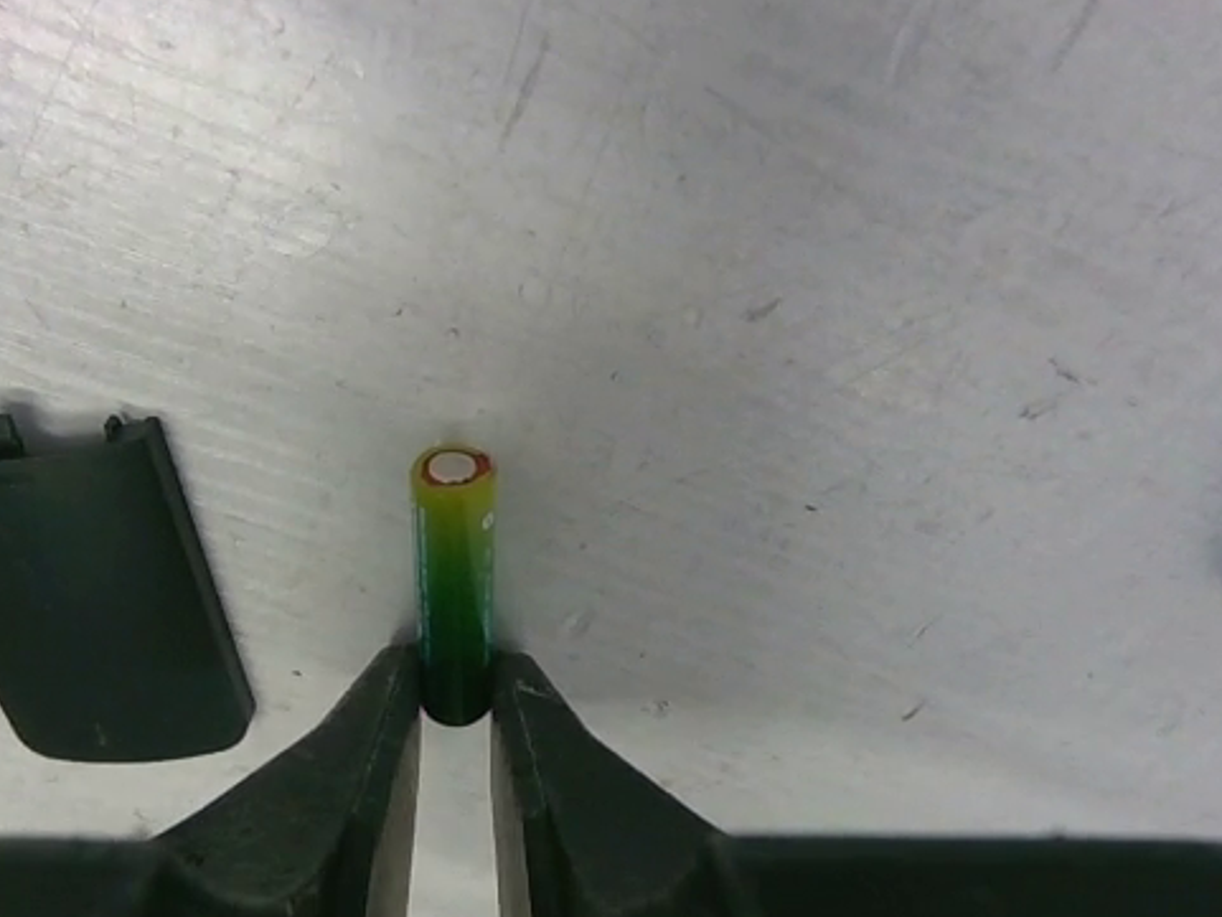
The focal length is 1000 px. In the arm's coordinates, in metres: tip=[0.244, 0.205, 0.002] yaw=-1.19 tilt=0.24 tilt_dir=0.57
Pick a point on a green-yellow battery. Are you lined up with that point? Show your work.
Green-yellow battery: at (453, 478)
Spot straight below the gripper: (452, 671)
Offset right in the picture ≈ 0.001 m
Offset up in the picture ≈ 0.037 m
Picture right, in the arm's axes = (cos(yaw), sin(yaw)) = (cos(-1.19), sin(-1.19)) = (0.372, -0.928)
Picture up, in the arm's axes = (-sin(yaw), cos(yaw)) = (0.928, 0.372)
Move = offset right × picture right + offset up × picture up = 0.001 × (0.372, -0.928) + 0.037 × (0.928, 0.372) = (0.035, 0.013) m
Goal = tip + move = (0.244, 0.205) + (0.035, 0.013) = (0.279, 0.218) m
Length of the move = √(0.035² + 0.013²) = 0.037 m
Lined up (within 0.02 m)? 0.037 ≥ 0.02, so no
